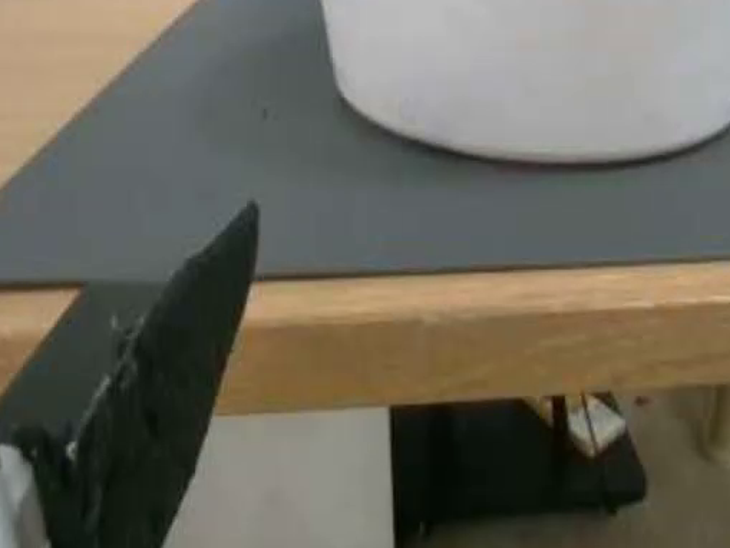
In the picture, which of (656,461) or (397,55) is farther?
(656,461)

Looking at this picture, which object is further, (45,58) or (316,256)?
(45,58)

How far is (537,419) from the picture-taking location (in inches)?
52.62

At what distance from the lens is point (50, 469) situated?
8.1 centimetres

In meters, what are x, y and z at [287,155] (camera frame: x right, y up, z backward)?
(-0.030, 0.037, -0.294)

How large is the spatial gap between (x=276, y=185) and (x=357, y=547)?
0.94 metres

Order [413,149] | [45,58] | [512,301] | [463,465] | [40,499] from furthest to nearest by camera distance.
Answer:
[463,465] > [45,58] > [413,149] > [512,301] > [40,499]

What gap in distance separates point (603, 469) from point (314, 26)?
0.99 metres

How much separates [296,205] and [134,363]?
16.8 cm

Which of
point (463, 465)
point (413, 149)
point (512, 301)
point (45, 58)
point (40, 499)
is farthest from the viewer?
point (463, 465)

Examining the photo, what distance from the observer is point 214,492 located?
111.1 cm

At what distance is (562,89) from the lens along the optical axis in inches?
9.73

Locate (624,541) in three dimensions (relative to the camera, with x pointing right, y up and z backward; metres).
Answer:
(0.455, -0.353, -1.181)

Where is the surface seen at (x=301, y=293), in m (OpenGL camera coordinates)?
(-0.019, -0.004, -0.222)

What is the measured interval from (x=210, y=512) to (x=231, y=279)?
1.06m

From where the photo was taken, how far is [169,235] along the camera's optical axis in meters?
0.25

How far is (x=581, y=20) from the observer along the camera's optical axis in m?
0.23

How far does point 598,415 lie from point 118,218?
1180 millimetres

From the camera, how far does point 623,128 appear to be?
0.835ft

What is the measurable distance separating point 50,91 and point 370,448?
2.512 ft

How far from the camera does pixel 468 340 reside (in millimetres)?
215

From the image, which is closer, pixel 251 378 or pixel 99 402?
pixel 99 402

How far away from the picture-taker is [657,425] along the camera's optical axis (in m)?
1.40
